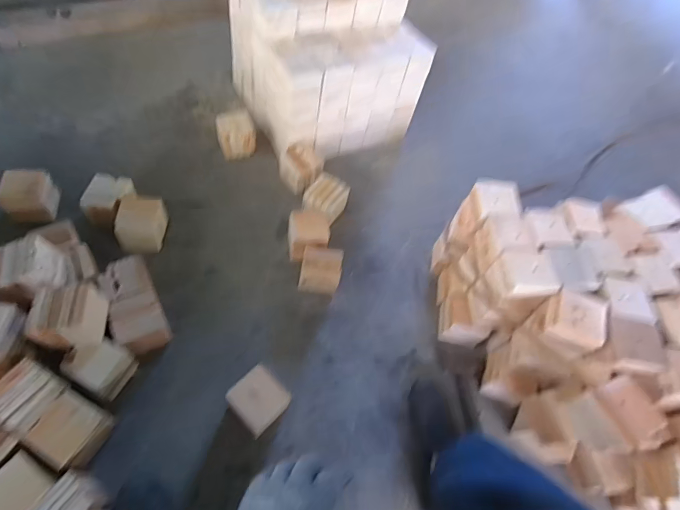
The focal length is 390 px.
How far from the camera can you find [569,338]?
0.763 meters

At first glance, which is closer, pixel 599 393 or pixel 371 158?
pixel 599 393

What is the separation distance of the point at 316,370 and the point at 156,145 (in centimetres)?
90.2

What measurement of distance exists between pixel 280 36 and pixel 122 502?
1.128 metres

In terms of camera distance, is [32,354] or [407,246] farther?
[407,246]

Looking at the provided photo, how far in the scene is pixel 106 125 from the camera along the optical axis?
1.197 m

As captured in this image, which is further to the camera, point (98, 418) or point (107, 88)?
point (107, 88)

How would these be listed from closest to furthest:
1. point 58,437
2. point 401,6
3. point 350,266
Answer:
point 58,437 < point 350,266 < point 401,6

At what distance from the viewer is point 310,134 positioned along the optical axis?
3.797 ft

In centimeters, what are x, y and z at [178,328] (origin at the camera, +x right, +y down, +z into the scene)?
(-36.6, 16.6, 87.0)

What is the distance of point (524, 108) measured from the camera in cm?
157.5

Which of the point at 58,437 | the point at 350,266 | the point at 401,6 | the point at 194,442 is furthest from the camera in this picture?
the point at 401,6

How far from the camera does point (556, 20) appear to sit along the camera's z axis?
6.770 ft

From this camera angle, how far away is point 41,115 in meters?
1.214

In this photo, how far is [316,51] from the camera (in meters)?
1.076

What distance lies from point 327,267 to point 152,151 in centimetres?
73.9

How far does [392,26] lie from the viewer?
1.179m

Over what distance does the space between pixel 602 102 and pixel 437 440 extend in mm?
1646

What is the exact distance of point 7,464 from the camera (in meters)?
0.655

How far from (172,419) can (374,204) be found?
750mm

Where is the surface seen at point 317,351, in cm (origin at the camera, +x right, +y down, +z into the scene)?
(-5.3, 22.1, 89.9)

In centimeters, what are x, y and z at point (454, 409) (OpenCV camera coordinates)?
(25.1, 34.1, 87.5)

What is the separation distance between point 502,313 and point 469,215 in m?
0.252
